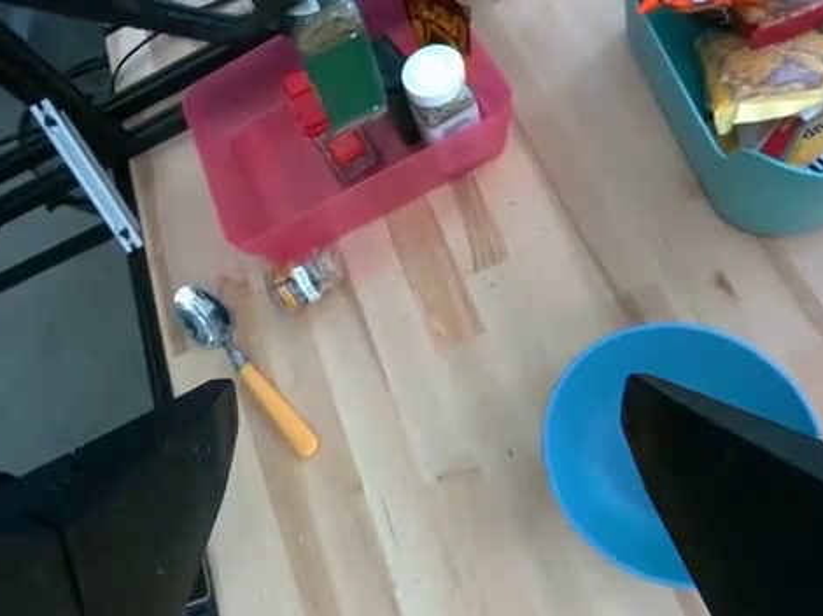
I'm aiming for the yellow handle: left or right from here?
=> Left
From the jaws, how far left or right is the blue bowl at 685,352?
=> 17.7 cm to the right
in the cam frame, jaws up or down toward the yellow handle
=> Down
My fingers need to get to the spice jar at 445,104. Left or right, up or down, forward or back, by how much each?
=> 2.9 cm to the right, 5.1 cm up and 33.8 cm forward
To grab the yellow-handled utensil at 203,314, do I steer left or right?
=> Left
Tell me how much farther the gripper must advance to line up with the yellow handle.
=> Roughly 31.0 cm
